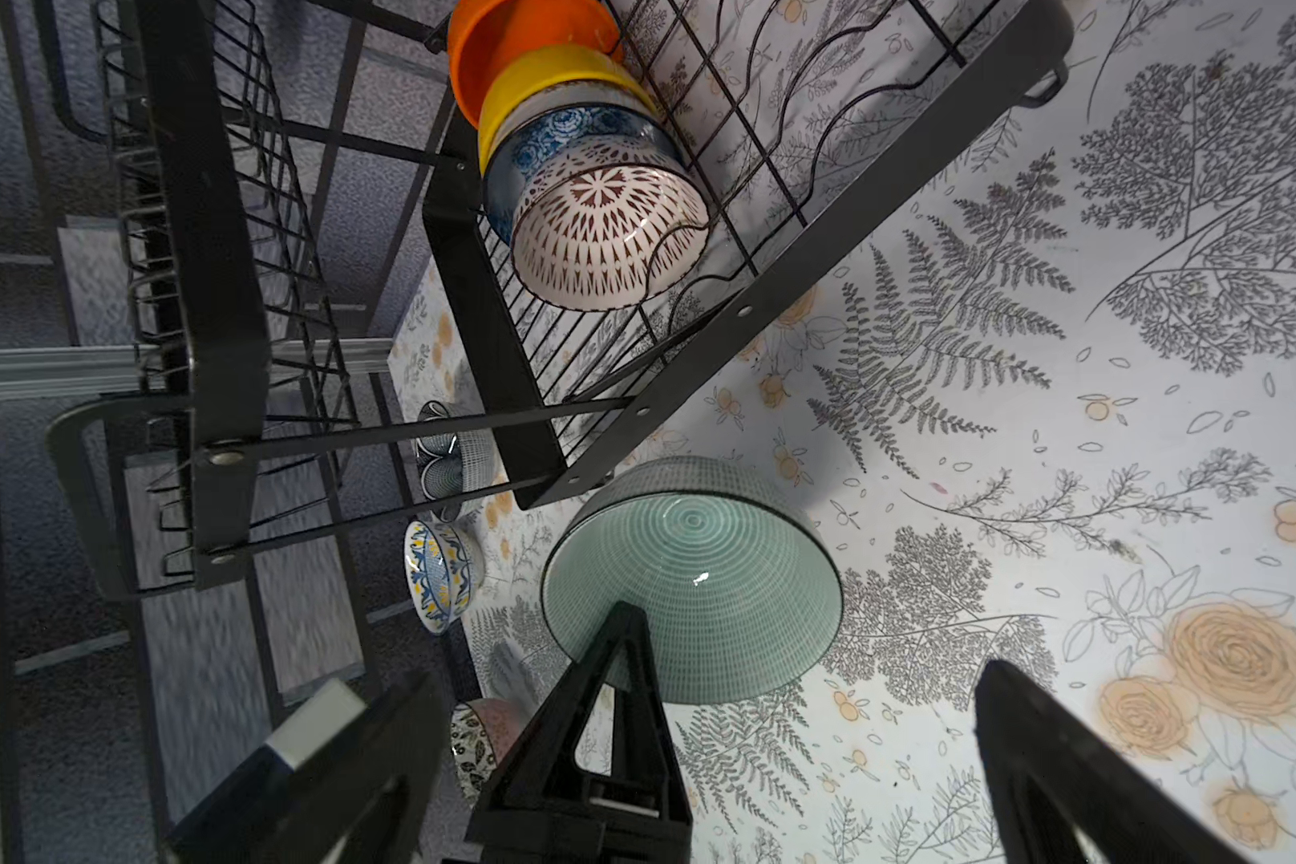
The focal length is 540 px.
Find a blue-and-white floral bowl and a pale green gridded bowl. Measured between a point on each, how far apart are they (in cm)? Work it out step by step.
Blue-and-white floral bowl: pixel (573, 123), depth ~ 27.0 cm
Pale green gridded bowl: pixel (690, 541), depth ~ 24.9 cm
Difference across the image ~ 19.9 cm
Depth difference = 27.0 - 24.9 = 2.1 cm
Distance = sqrt(difference across the image**2 + depth difference**2) = sqrt(19.9**2 + 2.1**2) = 20.0 cm
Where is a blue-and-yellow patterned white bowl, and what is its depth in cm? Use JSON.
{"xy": [460, 561], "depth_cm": 58.3}
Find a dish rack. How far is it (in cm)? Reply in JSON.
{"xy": [241, 400], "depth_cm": 16.6}
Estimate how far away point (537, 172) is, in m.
0.272
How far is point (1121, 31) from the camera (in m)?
0.205
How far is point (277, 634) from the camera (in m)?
0.602
